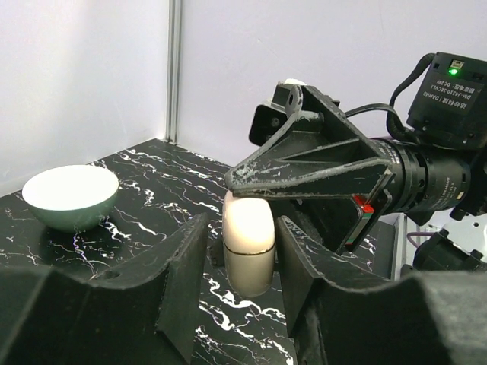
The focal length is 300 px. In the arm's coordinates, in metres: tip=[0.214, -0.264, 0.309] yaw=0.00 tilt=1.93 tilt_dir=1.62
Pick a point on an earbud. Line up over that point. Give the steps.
Earbud: at (249, 232)
Going straight down, the gripper lands at: (240, 223)
Offset right in the picture ≈ 0.002 m
Offset up in the picture ≈ -0.025 m
Picture right, in the arm's axes = (cos(yaw), sin(yaw)) = (cos(0.00), sin(0.00)) = (1.000, 0.000)
Picture up, in the arm's axes = (-sin(yaw), cos(yaw)) = (0.000, 1.000)
Move = offset right × picture right + offset up × picture up = 0.002 × (1.000, 0.000) + (-0.025) × (0.000, 1.000) = (0.002, -0.025) m
Target = tip + move = (0.214, -0.264) + (0.002, -0.025) = (0.216, -0.289) m
Distance to move = √(0.002² + (-0.025)²) = 0.025 m
Lined up to begin with (within 0.02 m)? 0.025 ≥ 0.02, so no
